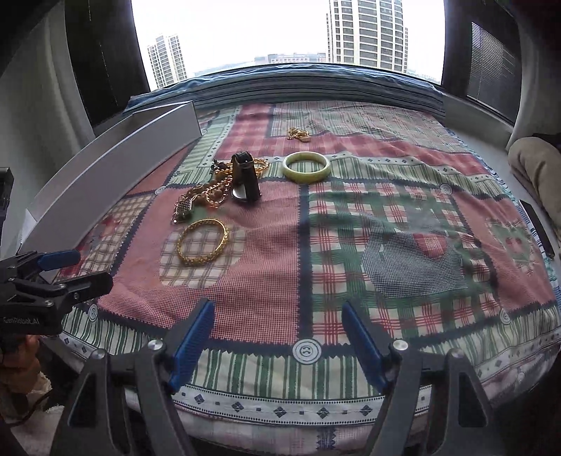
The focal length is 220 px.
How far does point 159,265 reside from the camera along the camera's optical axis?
0.231 metres

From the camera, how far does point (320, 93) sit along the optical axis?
21.26 inches

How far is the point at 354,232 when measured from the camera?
234mm

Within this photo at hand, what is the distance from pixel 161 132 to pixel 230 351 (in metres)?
0.434

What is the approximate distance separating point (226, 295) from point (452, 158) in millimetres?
521

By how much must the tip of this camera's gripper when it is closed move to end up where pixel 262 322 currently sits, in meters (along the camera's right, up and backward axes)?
(-0.015, -0.034, -0.053)

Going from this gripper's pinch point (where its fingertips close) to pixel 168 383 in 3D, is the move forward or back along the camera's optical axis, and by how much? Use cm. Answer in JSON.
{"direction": "back", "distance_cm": 7.1}

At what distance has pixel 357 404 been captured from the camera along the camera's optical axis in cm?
12.2

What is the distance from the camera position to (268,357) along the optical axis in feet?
0.516

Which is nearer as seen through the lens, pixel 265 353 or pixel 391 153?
pixel 265 353

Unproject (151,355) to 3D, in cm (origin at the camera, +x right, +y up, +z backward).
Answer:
(-4.8, -4.3, -6.4)

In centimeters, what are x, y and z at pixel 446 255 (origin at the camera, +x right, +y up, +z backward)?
(19.4, -1.4, -19.2)

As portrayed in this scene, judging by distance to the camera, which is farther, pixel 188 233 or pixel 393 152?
pixel 393 152

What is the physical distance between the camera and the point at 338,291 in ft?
0.627

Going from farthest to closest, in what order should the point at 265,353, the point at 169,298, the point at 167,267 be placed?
1. the point at 167,267
2. the point at 169,298
3. the point at 265,353

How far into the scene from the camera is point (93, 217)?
296 mm

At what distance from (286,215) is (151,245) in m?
0.182

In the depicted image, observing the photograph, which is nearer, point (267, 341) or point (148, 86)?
point (267, 341)

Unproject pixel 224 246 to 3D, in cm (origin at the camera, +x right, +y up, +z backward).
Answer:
(-6.0, -0.4, -23.9)

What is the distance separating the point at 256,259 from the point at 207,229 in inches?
3.22

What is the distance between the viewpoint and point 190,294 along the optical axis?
197mm

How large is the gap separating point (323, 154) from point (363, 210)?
14.8cm

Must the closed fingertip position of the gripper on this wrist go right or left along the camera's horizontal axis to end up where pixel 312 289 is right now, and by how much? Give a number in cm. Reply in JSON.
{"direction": "right", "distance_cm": 3.1}

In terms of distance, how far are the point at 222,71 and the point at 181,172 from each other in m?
0.584

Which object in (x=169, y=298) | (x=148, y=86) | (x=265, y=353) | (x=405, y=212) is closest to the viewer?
(x=265, y=353)

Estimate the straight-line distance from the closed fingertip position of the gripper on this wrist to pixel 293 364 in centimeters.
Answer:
6.6

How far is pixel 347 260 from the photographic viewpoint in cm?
21.1
